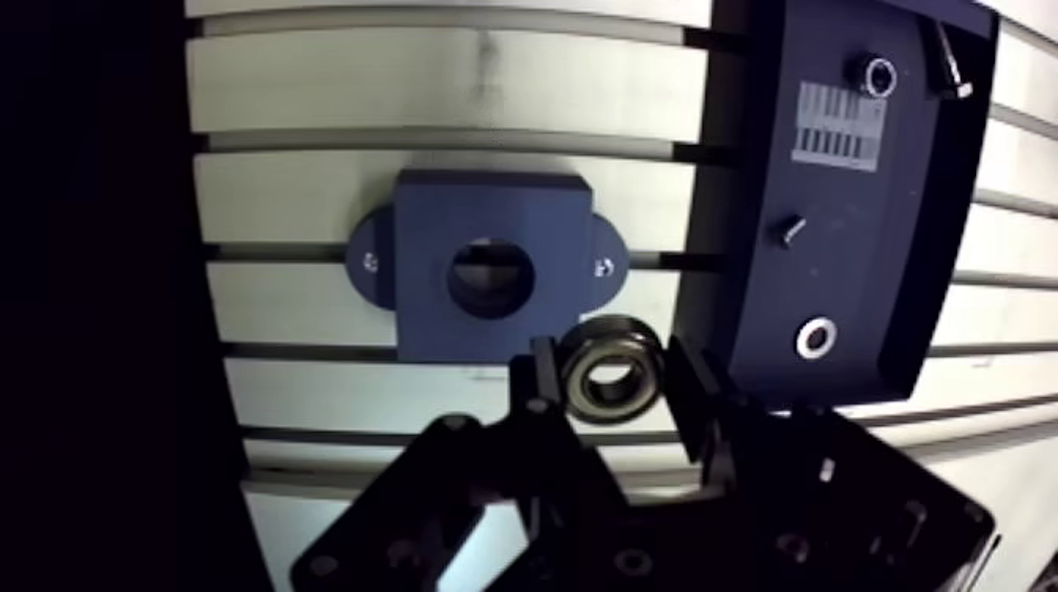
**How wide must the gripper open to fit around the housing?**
Roughly 79 millimetres.

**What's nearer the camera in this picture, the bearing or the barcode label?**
Pretty sure it's the bearing.

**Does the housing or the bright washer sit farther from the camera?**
The bright washer, it's more distant.

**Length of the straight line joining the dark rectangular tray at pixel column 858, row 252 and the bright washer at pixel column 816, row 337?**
About 49 millimetres apart.

